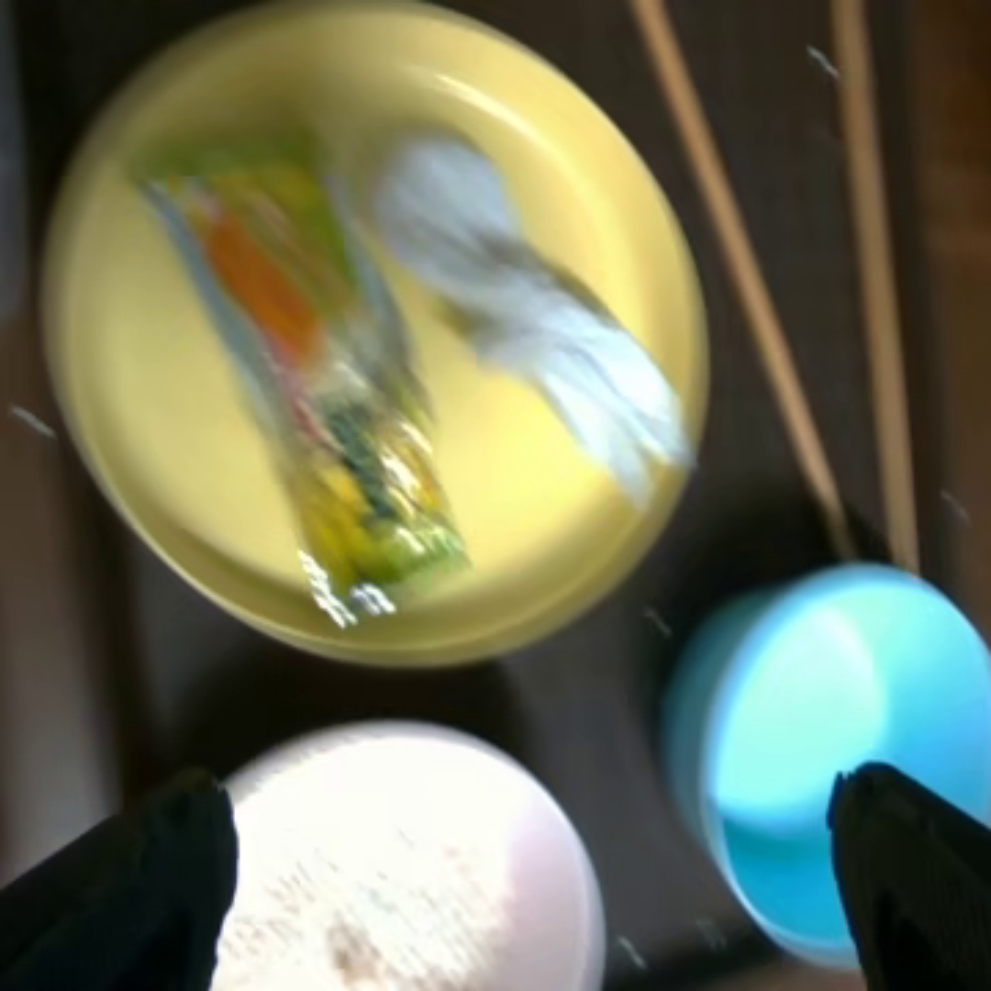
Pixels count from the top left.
<question>How far ahead along the tool axis is the snack wrapper at column 249, row 194 from the TCP?</question>
<answer>18.2 cm.</answer>
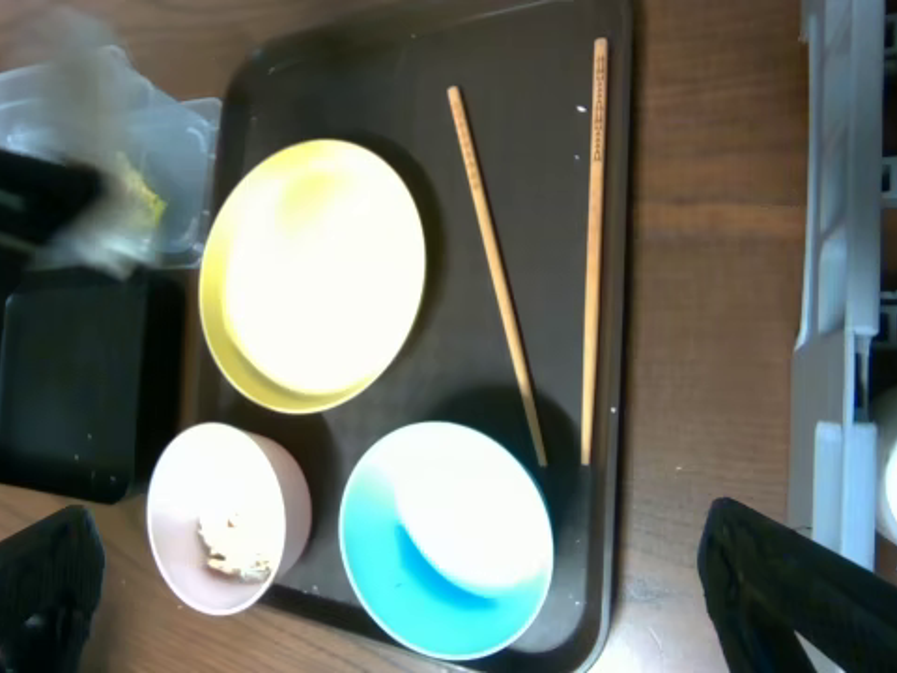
<question>How far ahead along the tool axis is the white bowl at column 227, row 470 from the TCP?</question>
<answer>26.9 cm.</answer>
